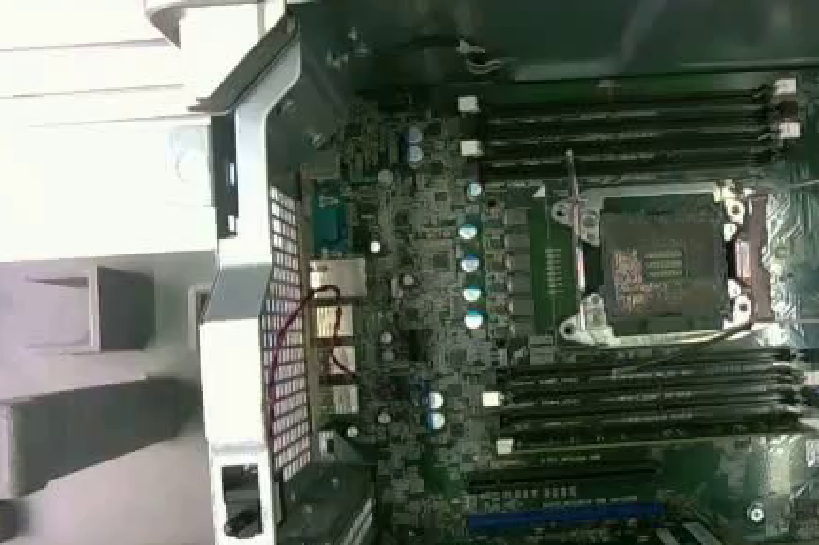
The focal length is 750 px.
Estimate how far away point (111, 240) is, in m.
0.372
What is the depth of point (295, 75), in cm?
22.4
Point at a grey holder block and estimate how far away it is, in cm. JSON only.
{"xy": [116, 299], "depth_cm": 34.0}
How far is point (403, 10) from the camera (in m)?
0.262
